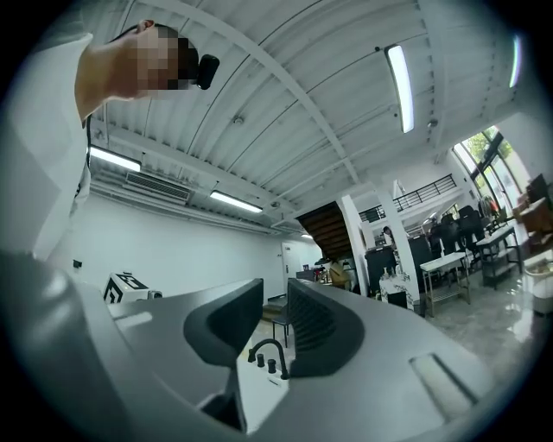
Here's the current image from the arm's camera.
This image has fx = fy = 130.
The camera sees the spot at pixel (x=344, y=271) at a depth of 2571 millimeters.
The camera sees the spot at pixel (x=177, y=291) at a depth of 2145 millimeters.
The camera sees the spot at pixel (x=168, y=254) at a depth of 2289 millimeters.
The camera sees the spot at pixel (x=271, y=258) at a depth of 4517 millimeters.
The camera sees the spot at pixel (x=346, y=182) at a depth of 2691 millimeters.
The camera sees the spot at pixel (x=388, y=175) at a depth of 2170 millimeters.
